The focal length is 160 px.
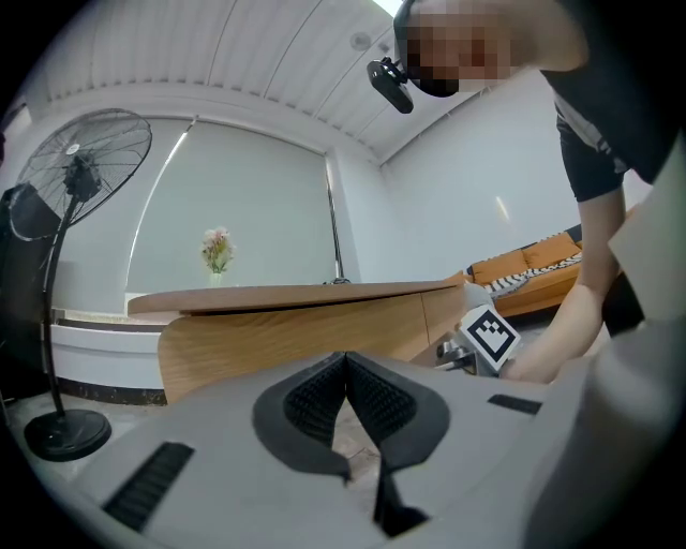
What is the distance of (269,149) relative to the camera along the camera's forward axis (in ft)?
4.67

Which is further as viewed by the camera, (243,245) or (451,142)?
(451,142)

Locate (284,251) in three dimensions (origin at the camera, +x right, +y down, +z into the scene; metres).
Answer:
(-0.459, -0.181, 1.275)

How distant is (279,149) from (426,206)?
1888 millimetres

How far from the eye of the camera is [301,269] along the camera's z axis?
1.33 metres

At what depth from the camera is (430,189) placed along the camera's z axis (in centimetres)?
177.3

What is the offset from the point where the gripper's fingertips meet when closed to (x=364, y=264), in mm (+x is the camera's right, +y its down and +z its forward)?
(212, -138, 1354)

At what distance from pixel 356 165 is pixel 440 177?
1084 millimetres

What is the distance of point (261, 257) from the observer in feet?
3.75

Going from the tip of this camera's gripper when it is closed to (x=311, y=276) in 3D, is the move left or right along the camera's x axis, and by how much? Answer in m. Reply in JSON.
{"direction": "left", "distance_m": 0.259}

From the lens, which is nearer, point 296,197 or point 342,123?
point 296,197

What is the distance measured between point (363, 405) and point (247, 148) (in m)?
2.04

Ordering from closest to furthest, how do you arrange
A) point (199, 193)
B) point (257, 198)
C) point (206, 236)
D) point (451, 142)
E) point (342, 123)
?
point (206, 236) < point (199, 193) < point (257, 198) < point (451, 142) < point (342, 123)

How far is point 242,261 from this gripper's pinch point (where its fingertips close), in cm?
118.8

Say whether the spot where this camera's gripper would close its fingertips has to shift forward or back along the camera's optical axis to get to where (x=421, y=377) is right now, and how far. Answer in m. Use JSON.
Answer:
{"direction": "back", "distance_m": 0.041}

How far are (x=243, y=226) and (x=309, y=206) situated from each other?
2.249ft

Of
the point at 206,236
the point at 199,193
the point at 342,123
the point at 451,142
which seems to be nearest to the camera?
the point at 206,236

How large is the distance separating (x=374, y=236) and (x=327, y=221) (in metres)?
0.52

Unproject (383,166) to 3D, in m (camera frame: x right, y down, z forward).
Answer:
(0.687, -1.736, 2.307)

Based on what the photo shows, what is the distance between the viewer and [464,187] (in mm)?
1439

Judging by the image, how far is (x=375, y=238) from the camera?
5.514 ft

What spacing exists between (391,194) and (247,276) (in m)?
2.21

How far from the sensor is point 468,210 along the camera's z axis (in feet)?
4.69

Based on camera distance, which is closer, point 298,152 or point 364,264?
point 364,264

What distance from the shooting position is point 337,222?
5.445ft

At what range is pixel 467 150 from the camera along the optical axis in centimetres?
133.6

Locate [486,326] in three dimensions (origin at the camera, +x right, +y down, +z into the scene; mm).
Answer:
(177, 65, 153)
